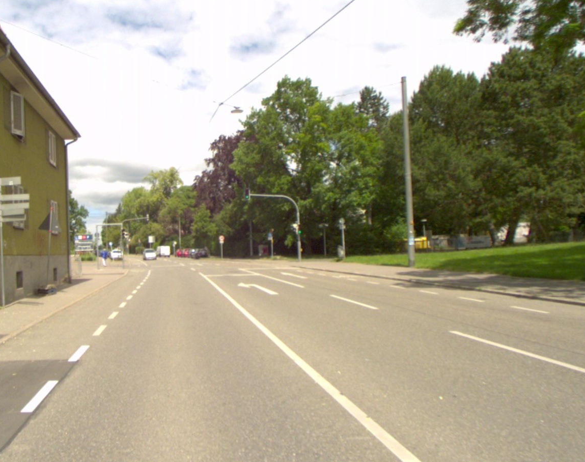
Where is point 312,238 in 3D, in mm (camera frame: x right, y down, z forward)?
(1649, 928, 54799)

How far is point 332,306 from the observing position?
12.5 metres

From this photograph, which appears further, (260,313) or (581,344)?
(260,313)

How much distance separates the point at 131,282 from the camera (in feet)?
69.0

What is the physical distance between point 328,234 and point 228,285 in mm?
37036

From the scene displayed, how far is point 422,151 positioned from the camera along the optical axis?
4311cm

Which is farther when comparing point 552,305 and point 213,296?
point 213,296

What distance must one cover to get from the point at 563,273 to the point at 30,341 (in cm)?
1778

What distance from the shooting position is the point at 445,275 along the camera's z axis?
22.0 m

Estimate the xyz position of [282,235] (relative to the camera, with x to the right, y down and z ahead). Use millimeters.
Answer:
(-1581, 476, 51171)

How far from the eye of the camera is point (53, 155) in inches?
661

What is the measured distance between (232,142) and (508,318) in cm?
6702

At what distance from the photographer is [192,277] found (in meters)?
23.6

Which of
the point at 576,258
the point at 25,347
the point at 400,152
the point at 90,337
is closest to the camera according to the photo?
the point at 25,347

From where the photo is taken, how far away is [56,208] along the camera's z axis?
16.8 meters

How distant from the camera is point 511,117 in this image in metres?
46.6

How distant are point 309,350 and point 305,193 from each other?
47714mm

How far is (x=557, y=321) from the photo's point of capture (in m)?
10.9

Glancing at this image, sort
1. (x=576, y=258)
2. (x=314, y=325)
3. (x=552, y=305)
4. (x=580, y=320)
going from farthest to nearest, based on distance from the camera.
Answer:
(x=576, y=258) > (x=552, y=305) > (x=580, y=320) > (x=314, y=325)

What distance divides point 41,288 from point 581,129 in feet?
52.2

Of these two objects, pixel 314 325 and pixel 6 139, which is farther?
pixel 6 139

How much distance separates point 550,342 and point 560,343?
0.40 ft

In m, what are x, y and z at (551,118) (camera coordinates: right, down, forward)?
(17.12, -7.75, 38.86)
